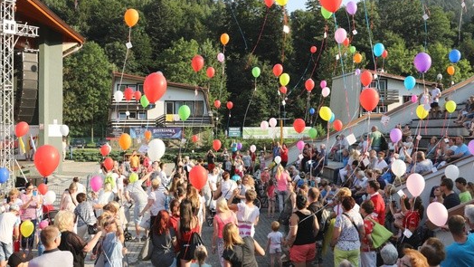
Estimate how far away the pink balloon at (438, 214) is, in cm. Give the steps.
Edge pixels: (437, 201), (437, 226)
True span ≈ 29.2 cm
Span in the image = 226 - 201 = 25 px
Focal length ≈ 510 px
Depth = focal length × true span / span in the image = 510 × 29.2 / 25 = 595.7 cm
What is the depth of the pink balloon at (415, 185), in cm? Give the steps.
Edge pixels: (415, 173), (415, 197)
True span ≈ 33.7 cm
Span in the image = 197 - 173 = 24 px
Depth = focal length × true span / span in the image = 510 × 33.7 / 24 = 716.1 cm
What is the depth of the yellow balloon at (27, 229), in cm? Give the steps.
Edge pixels: (27, 219), (27, 237)
True span ≈ 28.3 cm
Span in the image = 237 - 219 = 18 px
Depth = focal length × true span / span in the image = 510 × 28.3 / 18 = 801.8 cm
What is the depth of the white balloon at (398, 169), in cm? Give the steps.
Edge pixels: (398, 159), (398, 177)
True span ≈ 31.7 cm
Span in the image = 177 - 159 = 18 px
Depth = focal length × true span / span in the image = 510 × 31.7 / 18 = 898.2 cm
